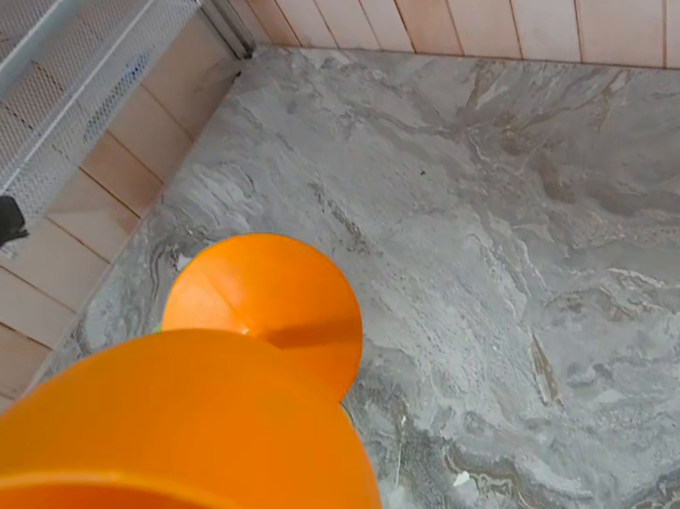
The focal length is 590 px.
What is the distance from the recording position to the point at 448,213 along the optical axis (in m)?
0.54

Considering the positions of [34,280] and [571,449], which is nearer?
[571,449]

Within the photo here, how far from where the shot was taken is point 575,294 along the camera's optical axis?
0.45m

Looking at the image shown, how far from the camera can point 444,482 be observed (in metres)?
0.43

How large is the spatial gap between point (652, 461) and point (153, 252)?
0.55 meters

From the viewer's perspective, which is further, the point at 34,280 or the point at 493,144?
the point at 34,280

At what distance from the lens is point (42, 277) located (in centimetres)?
74.3

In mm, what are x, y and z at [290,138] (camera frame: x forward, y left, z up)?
(689, 56, 128)

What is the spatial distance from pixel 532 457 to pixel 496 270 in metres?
0.14

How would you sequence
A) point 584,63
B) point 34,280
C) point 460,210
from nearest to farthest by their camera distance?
point 460,210 < point 584,63 < point 34,280

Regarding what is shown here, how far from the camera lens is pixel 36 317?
747mm

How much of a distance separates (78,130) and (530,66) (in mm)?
460

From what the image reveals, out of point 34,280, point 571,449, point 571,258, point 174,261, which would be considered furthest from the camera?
point 34,280

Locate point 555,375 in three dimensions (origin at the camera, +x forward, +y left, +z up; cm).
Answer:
(42.4, -15.8, -8.2)

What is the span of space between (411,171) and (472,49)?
167 mm

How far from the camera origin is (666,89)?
0.49 meters

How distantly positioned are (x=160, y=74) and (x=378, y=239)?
16.32 inches

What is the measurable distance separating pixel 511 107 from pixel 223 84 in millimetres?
454

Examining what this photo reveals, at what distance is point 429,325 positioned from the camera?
0.49 meters

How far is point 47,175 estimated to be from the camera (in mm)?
602

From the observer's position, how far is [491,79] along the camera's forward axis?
0.59 meters

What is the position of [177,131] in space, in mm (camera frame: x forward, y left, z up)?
(829, 221, 161)
